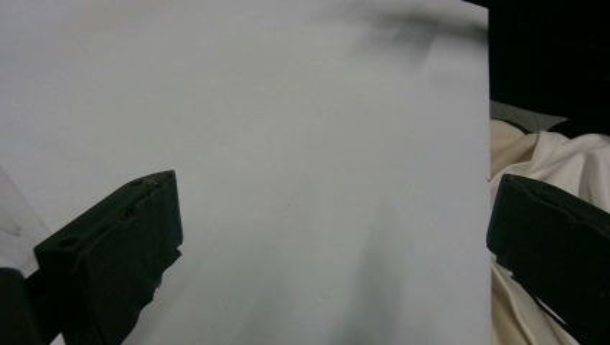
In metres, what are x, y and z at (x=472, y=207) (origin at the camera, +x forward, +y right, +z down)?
(0.188, 0.103, 0.022)

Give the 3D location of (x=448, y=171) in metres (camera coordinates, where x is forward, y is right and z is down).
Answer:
(0.208, 0.097, 0.000)

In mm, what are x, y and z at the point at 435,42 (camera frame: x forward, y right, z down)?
(361, 154, -151)

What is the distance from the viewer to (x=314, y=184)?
0.599ft

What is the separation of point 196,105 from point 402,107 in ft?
0.528

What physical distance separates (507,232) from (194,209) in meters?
0.134

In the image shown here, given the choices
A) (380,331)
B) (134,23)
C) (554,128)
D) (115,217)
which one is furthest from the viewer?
(554,128)

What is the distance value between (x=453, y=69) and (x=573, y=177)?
144 mm

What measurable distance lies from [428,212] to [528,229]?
0.107 meters

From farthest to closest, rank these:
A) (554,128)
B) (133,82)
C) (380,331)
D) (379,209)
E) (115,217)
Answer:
(554,128) > (133,82) > (379,209) > (380,331) > (115,217)

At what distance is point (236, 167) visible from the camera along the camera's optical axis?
183 millimetres

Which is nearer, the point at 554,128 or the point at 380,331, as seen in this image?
the point at 380,331

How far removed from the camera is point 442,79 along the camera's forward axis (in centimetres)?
30.0

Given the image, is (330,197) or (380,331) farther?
(330,197)

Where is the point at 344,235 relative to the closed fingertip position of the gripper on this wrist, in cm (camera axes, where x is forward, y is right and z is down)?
(4.9, 1.1, 2.6)

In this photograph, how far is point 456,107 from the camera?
0.880 feet

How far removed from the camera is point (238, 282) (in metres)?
0.136

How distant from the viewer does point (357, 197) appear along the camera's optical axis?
0.181 metres

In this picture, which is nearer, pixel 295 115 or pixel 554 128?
pixel 295 115

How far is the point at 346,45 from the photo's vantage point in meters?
0.322

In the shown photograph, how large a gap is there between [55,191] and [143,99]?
0.086m

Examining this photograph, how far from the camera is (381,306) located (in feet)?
0.453

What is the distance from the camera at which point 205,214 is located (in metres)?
0.158

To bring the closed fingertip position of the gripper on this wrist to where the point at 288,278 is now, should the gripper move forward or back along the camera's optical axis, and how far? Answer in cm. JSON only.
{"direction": "forward", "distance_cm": 2.9}

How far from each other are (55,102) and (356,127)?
20.1 cm

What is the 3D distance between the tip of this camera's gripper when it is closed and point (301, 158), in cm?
8.6

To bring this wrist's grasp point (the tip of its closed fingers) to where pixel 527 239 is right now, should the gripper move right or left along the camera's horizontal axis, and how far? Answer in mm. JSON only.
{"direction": "right", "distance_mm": 44}
